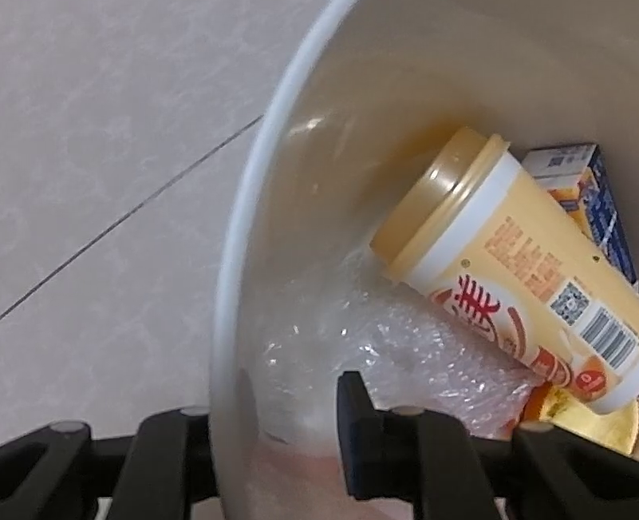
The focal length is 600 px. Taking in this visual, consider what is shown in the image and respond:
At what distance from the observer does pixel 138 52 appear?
0.409 metres

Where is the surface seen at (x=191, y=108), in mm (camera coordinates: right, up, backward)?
(-88, 105, -400)

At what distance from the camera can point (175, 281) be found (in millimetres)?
380

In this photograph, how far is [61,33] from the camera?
0.413 m

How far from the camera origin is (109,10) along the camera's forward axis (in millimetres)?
415

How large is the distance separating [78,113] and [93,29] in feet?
0.237

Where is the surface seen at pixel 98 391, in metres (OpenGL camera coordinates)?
(-0.146, -0.088, -0.371)

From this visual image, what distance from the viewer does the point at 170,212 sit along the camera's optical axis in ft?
1.273

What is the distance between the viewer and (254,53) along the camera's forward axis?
40.7 cm

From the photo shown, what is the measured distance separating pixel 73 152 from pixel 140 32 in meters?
0.104

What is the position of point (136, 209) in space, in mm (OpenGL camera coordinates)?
(-123, 34, -392)

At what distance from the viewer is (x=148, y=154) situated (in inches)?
15.57

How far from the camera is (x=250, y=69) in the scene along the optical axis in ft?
1.327

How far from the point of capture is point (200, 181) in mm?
391
